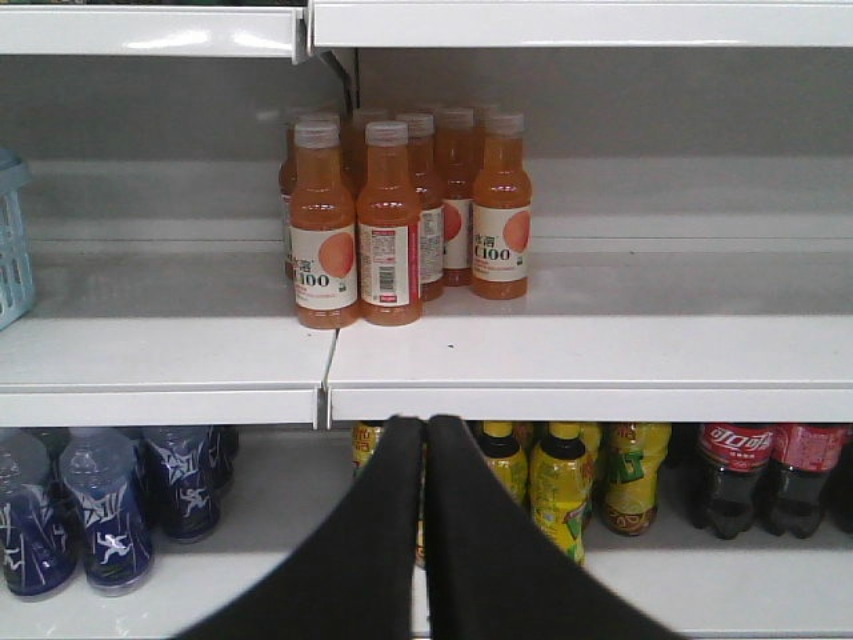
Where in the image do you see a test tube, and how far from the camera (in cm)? I can't spot any test tube.
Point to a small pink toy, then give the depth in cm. I'd need a view that shows the small pink toy, and this one doesn't.
